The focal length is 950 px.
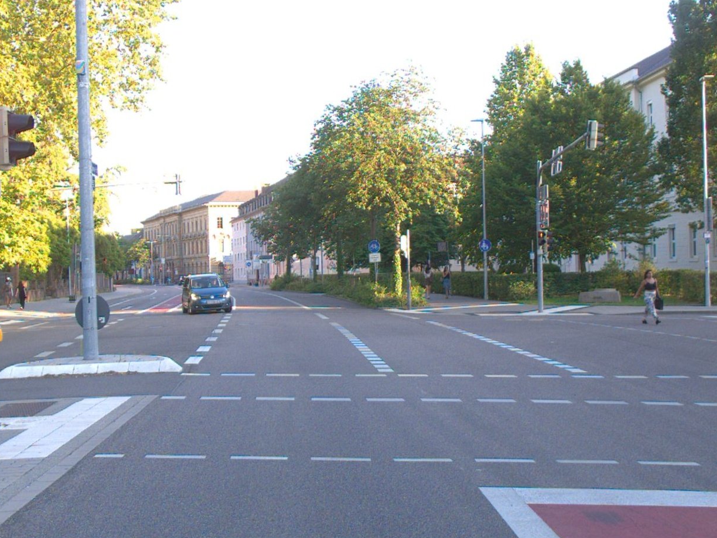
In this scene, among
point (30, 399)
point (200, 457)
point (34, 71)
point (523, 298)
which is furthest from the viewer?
point (523, 298)

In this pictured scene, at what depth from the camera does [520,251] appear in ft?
160

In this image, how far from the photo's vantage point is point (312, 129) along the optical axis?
5255cm

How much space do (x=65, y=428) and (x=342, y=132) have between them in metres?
40.8

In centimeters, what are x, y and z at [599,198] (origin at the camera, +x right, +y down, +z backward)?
(1118, -310, -4478)

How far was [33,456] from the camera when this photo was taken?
26.2ft

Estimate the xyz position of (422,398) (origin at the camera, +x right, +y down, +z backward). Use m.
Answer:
(0.80, 1.56, -12.08)

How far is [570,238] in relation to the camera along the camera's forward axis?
4948 centimetres

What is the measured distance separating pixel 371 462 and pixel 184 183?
34699 mm

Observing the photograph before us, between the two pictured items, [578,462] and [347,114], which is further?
[347,114]

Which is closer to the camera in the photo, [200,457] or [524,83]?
[200,457]

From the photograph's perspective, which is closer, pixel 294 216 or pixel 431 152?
pixel 431 152

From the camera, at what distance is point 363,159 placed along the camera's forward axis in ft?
147

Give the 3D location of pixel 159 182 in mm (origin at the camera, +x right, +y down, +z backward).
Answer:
(-8658, -3582, -40975)

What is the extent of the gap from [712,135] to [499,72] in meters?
17.9

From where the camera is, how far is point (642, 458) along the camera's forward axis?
27.3 feet

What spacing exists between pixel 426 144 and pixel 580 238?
9463 millimetres

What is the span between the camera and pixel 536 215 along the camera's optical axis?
4524cm

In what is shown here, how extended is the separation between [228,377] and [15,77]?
25.1 m

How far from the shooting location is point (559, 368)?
16.4 m

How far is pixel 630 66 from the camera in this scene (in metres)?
66.1

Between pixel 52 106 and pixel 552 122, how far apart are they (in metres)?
24.1

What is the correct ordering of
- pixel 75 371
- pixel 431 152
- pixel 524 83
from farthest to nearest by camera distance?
pixel 524 83 → pixel 431 152 → pixel 75 371
